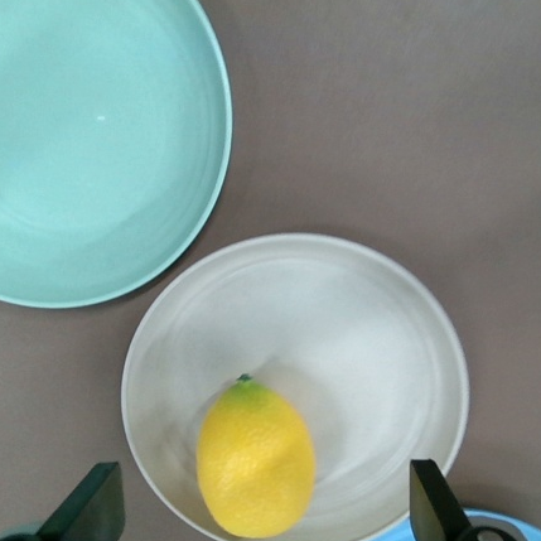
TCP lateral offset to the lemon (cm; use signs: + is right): -1.0
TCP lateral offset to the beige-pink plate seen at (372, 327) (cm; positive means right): 5.4
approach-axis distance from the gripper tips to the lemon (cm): 7.6
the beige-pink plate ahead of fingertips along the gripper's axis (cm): 12.2
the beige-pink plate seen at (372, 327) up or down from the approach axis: up
